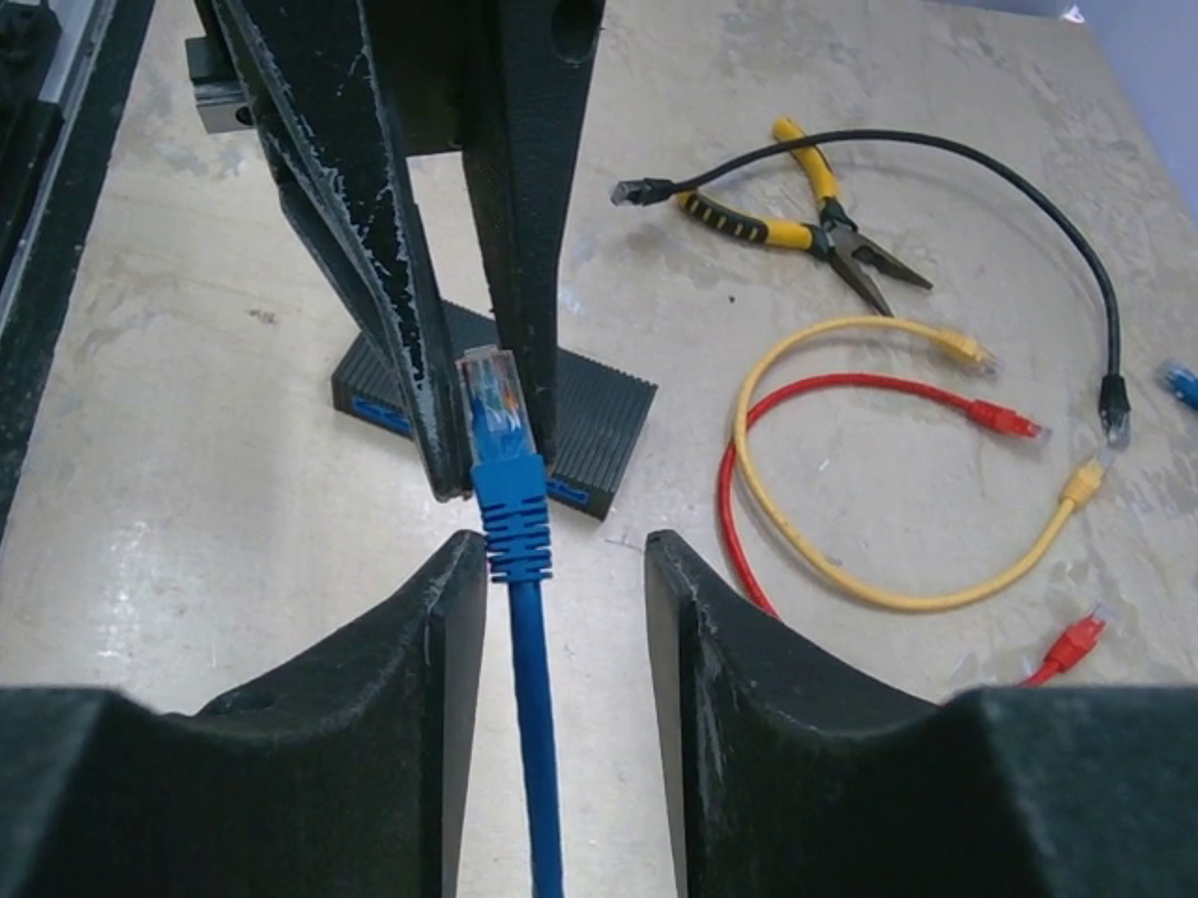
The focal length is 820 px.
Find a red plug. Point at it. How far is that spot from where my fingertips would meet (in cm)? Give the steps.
Where the fingertips would meet: at (564, 604), depth ≈ 14.8 cm
Red plug: at (993, 416), depth ≈ 44.0 cm
Ahead = object depth - fingertip depth = 44.0 - 14.8 = 29.2 cm
Right of the fingertips ≈ 22.9 cm
Down from the fingertips ≈ -5.0 cm
Distance = sqrt(ahead^2 + right^2 + down^2) = sqrt(29.2^2 + 22.9^2 + (-5.0)^2) = 37.4 cm
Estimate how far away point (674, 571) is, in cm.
11.8
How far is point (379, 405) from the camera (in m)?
0.373
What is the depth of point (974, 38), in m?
0.627
